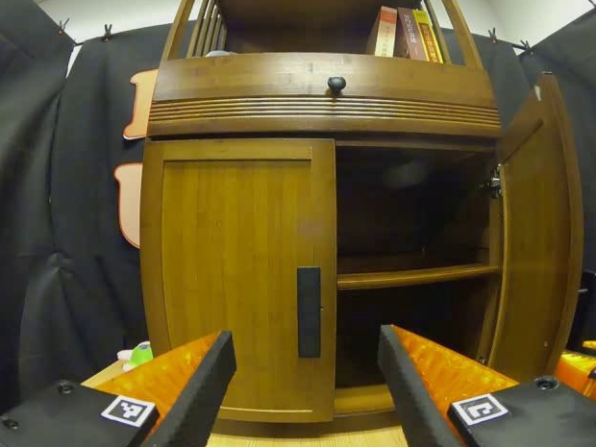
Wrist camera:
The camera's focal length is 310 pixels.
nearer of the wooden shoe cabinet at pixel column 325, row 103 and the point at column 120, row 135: the wooden shoe cabinet at pixel column 325, row 103
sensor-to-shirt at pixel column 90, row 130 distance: no shirt visible
